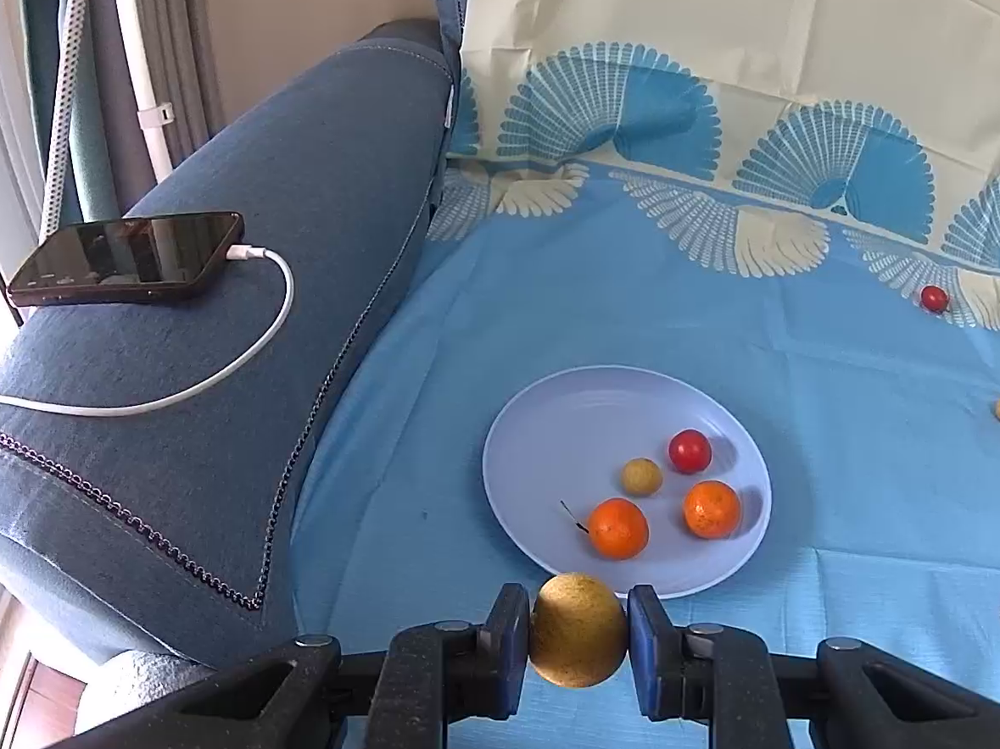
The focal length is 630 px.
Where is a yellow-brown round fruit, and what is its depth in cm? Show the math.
Position in the image: (578, 635)
Edge pixels: (576, 687), (581, 574)
Size in pixels = sqrt((581 - 576)^2 + (687 - 574)^2) = 113 px
Physical size: about 2.5 cm
Depth = focal length * physical size / size in pixels = 630 * 2.5 / 113 = 13.9 cm
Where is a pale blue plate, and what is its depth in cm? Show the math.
Position in the image: (563, 441)
Edge pixels: (487, 433), (765, 526)
Size in pixels = sqrt((765 - 487)^2 + (526 - 433)^2) = 293 px
Physical size: about 20.1 cm
Depth = focal length * physical size / size in pixels = 630 * 20.1 / 293 = 43.2 cm
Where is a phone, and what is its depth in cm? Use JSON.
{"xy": [172, 257], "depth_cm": 29.7}
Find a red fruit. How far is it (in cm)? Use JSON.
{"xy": [690, 452], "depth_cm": 44.7}
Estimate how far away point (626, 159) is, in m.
0.690
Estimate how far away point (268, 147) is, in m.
0.418
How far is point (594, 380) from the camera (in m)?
0.485
